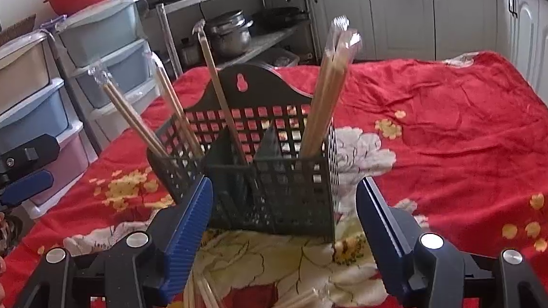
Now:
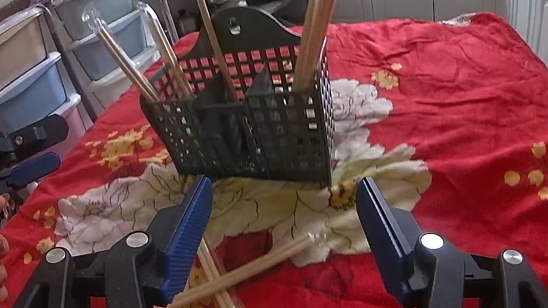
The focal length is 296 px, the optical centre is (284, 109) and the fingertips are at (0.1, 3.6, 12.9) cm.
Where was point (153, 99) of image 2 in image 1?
[161, 154]
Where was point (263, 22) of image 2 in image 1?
[271, 81]
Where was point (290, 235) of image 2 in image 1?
[295, 290]
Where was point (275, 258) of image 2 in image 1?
out of view
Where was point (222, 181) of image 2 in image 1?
[229, 233]
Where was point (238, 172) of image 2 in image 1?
[244, 225]
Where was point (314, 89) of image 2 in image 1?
[321, 157]
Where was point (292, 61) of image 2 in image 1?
[299, 120]
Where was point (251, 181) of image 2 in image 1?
[257, 235]
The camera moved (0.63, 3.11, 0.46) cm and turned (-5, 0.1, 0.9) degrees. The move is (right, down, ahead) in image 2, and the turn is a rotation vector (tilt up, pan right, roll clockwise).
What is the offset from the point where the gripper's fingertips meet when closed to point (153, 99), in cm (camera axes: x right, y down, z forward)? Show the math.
In image 1: (161, 154)
Lens distortion: too large to triangulate
Estimated depth ≈ 26.8 cm
Right of the camera ≈ -12.7 cm
Down from the camera ≈ -1.0 cm
From the fingertips = (right, down, depth) - fingertips = (-12.7, -1.0, 26.8) - (0.1, 3.6, 12.9) = (-12.8, -4.6, 13.9) cm
Between the fingers? no
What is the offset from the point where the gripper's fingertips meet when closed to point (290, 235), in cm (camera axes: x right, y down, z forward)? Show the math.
In image 1: (295, 290)
Lens distortion: too large to triangulate
Estimated depth ≈ 23.0 cm
Right of the camera ≈ 0.5 cm
Down from the camera ≈ 10.5 cm
From the fingertips = (right, down, depth) - fingertips = (0.5, 10.5, 23.0) - (0.1, 3.6, 12.9) = (0.4, 6.9, 10.1) cm
Between the fingers? no
